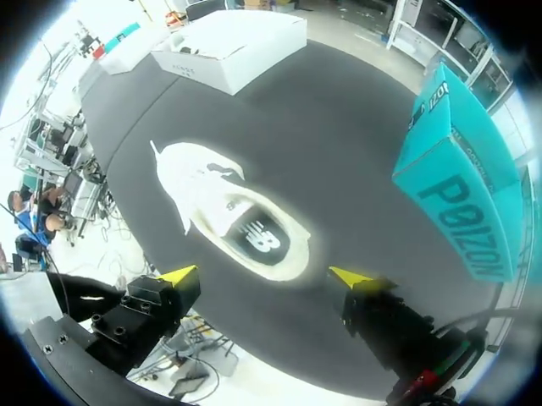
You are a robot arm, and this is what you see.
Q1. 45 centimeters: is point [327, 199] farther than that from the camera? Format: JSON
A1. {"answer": false}

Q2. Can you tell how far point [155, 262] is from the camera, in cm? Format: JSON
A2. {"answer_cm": 28.0}

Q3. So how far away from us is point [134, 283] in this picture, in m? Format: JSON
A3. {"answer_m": 0.065}

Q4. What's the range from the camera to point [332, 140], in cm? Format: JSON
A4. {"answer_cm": 28.2}

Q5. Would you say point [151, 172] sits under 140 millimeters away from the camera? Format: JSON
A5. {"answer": false}

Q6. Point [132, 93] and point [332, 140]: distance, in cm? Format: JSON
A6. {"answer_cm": 67.0}

